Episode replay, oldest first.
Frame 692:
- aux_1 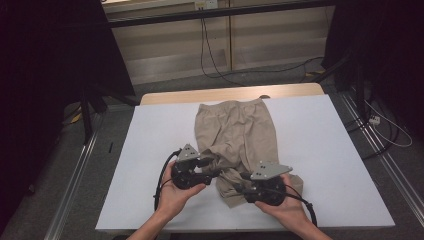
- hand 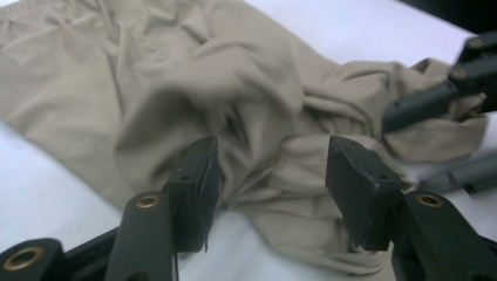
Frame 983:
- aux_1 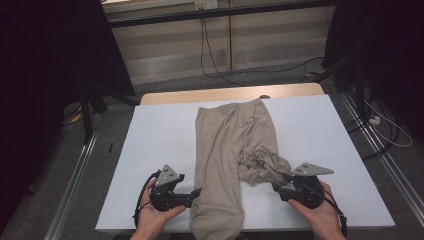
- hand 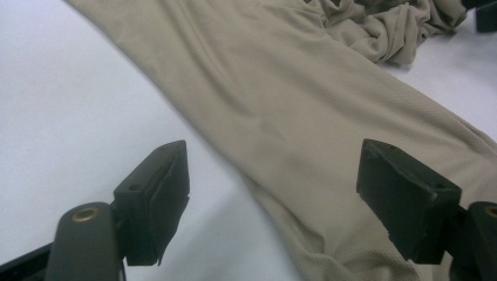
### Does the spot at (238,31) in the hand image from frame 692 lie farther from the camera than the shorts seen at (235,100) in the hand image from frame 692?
Yep.

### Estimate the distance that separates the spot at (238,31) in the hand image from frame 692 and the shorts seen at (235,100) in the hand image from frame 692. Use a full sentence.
The distance separating the spot at (238,31) in the hand image from frame 692 and the shorts seen at (235,100) in the hand image from frame 692 is roughly 0.23 metres.

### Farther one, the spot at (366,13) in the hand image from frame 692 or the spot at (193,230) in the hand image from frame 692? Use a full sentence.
Depth comparison of the spot at (366,13) in the hand image from frame 692 and the spot at (193,230) in the hand image from frame 692: the farther is the spot at (366,13) in the hand image from frame 692.

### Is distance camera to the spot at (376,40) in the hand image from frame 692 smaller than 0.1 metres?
Nope.

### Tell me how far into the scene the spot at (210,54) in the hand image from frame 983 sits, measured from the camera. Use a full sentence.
The camera sees the spot at (210,54) in the hand image from frame 983 at a depth of 0.21 metres.

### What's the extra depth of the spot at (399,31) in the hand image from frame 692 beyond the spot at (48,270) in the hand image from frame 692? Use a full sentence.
The depth of the spot at (399,31) in the hand image from frame 692 exceeds that of the spot at (48,270) in the hand image from frame 692 by 0.32 metres.

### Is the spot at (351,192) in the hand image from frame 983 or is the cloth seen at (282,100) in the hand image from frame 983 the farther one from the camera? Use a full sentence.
Between the spot at (351,192) in the hand image from frame 983 and the cloth seen at (282,100) in the hand image from frame 983, the object deeper in the scene is the cloth seen at (282,100) in the hand image from frame 983.

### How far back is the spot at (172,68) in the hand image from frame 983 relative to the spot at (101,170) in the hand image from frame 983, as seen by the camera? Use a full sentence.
The spot at (172,68) in the hand image from frame 983 is farther from the camera than the spot at (101,170) in the hand image from frame 983 by 0.05 metres.

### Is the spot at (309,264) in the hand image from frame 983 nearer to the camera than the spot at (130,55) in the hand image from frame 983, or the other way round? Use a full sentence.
Between the spot at (130,55) in the hand image from frame 983 and the spot at (309,264) in the hand image from frame 983, the one closer to the camera is the spot at (309,264) in the hand image from frame 983.

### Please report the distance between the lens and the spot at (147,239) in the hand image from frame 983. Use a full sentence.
The spot at (147,239) in the hand image from frame 983 appears at a camera distance of 0.07 metres.

